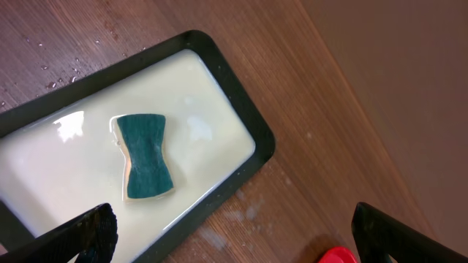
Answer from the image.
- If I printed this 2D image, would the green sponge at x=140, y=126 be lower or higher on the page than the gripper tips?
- Higher.
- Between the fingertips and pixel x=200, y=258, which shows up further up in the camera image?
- The fingertips.
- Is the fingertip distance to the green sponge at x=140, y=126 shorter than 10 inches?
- Yep.
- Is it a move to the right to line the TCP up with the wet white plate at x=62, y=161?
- Nope.
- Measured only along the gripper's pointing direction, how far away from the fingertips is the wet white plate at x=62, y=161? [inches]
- 5.0 inches.
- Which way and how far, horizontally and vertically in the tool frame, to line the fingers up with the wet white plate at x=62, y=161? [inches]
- 6.8 inches to the left, 2.3 inches down.
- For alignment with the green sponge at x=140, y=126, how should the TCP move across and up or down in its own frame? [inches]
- 3.8 inches to the left, 1.2 inches down.
